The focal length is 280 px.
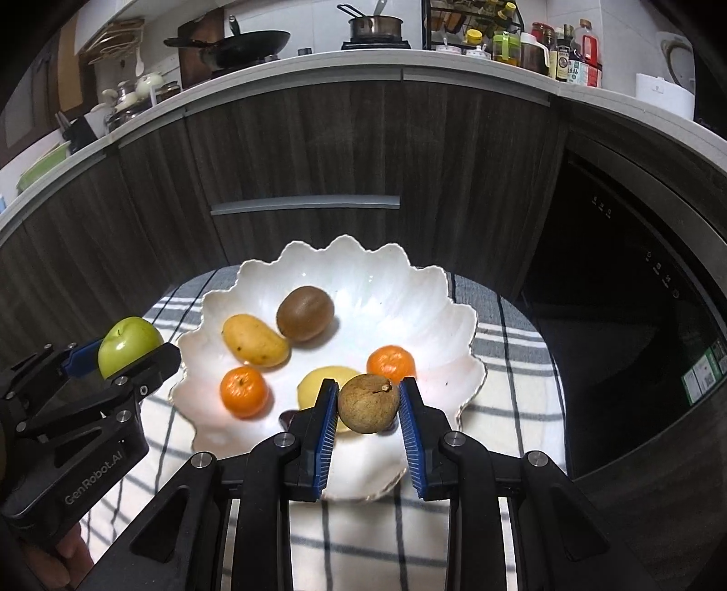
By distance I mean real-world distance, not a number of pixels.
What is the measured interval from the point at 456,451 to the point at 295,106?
0.724 meters

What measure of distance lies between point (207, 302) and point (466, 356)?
0.267 meters

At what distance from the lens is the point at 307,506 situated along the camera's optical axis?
7.66 inches

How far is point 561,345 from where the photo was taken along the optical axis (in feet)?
2.148

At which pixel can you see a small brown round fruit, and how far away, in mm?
[368,404], 108 mm

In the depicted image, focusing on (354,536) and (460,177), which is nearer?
(354,536)

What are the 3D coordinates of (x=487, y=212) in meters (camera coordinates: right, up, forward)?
(0.323, 0.273, 0.672)

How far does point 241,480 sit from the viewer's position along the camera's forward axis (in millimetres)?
64

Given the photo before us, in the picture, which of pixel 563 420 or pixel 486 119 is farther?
pixel 486 119

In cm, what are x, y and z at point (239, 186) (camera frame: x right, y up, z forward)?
(-36.9, 36.7, 68.8)

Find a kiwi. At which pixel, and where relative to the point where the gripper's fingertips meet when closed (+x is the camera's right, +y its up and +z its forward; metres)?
(305,313), offset (-0.063, 0.036, 0.147)

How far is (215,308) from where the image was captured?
0.277 m

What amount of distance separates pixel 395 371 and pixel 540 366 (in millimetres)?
180

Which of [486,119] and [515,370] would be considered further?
[486,119]

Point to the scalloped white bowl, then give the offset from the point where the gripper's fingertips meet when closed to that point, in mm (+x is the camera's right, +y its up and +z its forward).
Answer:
[364,272], offset (-5, 84, 198)

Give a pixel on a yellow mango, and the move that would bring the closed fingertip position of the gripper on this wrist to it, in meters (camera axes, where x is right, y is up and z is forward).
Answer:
[254, 339], offset (-0.115, 0.011, 0.135)

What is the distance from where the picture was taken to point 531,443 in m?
0.217

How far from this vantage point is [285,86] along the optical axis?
0.476m

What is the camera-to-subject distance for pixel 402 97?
0.487m

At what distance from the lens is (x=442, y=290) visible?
0.908 feet

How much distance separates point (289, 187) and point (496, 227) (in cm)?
58.6
